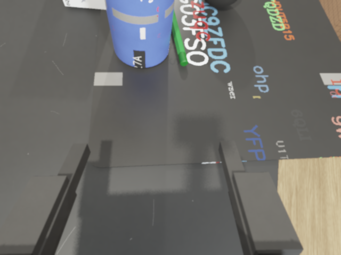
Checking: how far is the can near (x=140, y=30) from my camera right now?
Estimated at 195 millimeters.
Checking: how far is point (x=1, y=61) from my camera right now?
Estimated at 237 millimeters.
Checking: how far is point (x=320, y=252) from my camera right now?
Estimated at 857 millimeters.
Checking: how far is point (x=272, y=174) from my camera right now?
Estimated at 212 millimeters.
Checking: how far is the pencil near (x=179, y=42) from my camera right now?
Estimated at 258 millimeters.
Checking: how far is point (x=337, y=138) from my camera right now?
Estimated at 234 millimeters.
